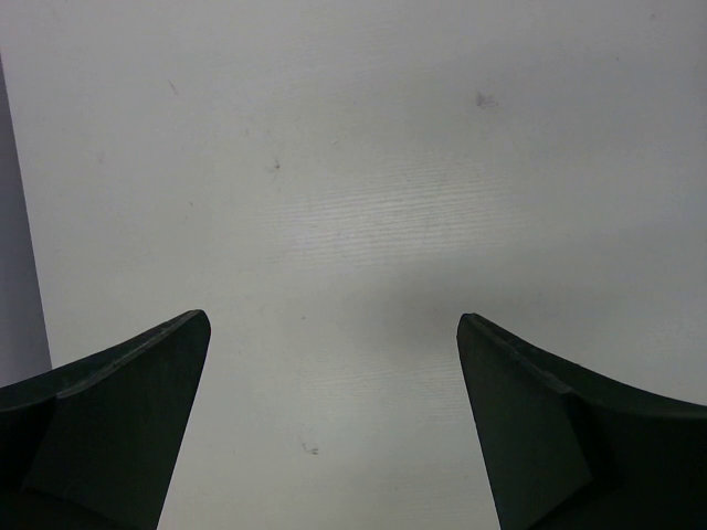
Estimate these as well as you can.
The camera sees the surface at (64, 181) at a depth of 44.8 cm.
The camera sees the surface at (19, 33) at a depth of 44.6 cm.
The camera sees the surface at (48, 88) at a depth of 44.4 cm.
The camera sees the surface at (230, 338) at a depth of 42.4 cm.
